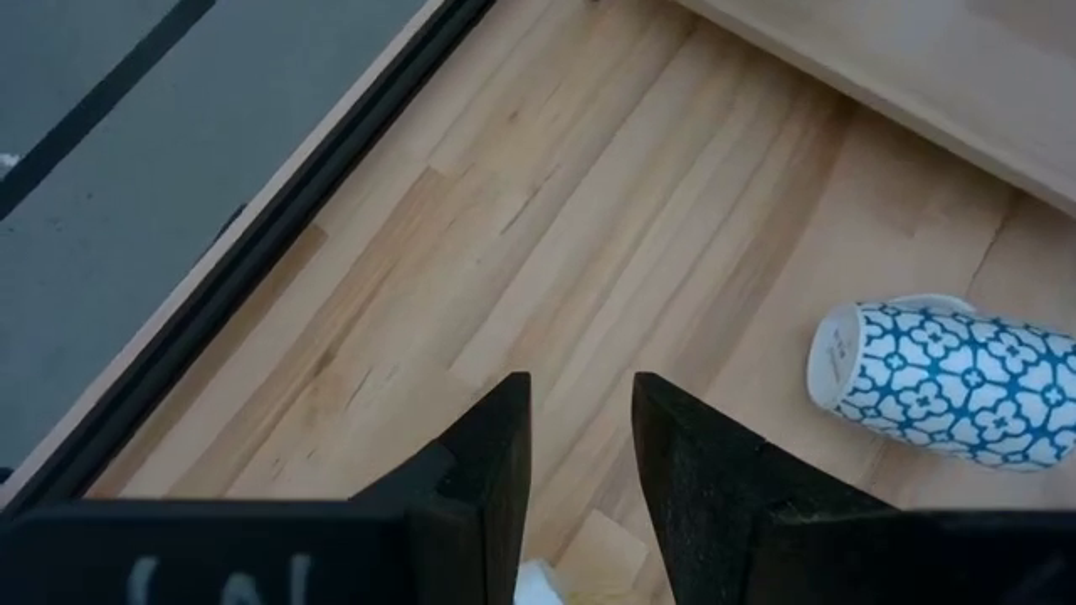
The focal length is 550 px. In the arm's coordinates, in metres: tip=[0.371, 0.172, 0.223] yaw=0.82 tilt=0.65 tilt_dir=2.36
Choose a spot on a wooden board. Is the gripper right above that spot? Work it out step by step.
Wooden board: pixel (959, 66)
Going straight down, the gripper lands at: (550, 452)
Offset right in the image ~ 0.263 m
Offset up in the image ~ 0.237 m
Image right, in the arm's axes = (cos(yaw), sin(yaw)) = (cos(0.82), sin(0.82)) = (0.682, 0.731)
Image up, in the arm's axes = (-sin(yaw), cos(yaw)) = (-0.731, 0.682)
Move = offset right * image right + offset up * image up = 0.263 * (0.682, 0.731) + 0.237 * (-0.731, 0.682) = (0.006, 0.354) m
New position = tip + move = (0.371, 0.172) + (0.006, 0.354) = (0.377, 0.526) m
Length of the move = sqrt(0.006**2 + 0.354**2) = 0.354 m
Lined up (within 0.02 m)? 0.354 >= 0.02, so no
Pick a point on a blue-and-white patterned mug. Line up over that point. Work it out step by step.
Blue-and-white patterned mug: pixel (950, 377)
Going straight down, the gripper lands at: (550, 452)
Offset right in the image ~ 0.199 m
Offset up in the image ~ 0.032 m
Image right, in the arm's axes = (cos(yaw), sin(yaw)) = (cos(0.82), sin(0.82)) = (0.682, 0.731)
Image up, in the arm's axes = (-sin(yaw), cos(yaw)) = (-0.731, 0.682)
Move = offset right * image right + offset up * image up = 0.199 * (0.682, 0.731) + 0.032 * (-0.731, 0.682) = (0.112, 0.167) m
New position = tip + move = (0.371, 0.172) + (0.112, 0.167) = (0.483, 0.339) m
Length of the move = sqrt(0.112**2 + 0.167**2) = 0.201 m
Lined up before moving (within 0.02 m)? 0.201 >= 0.02, so no
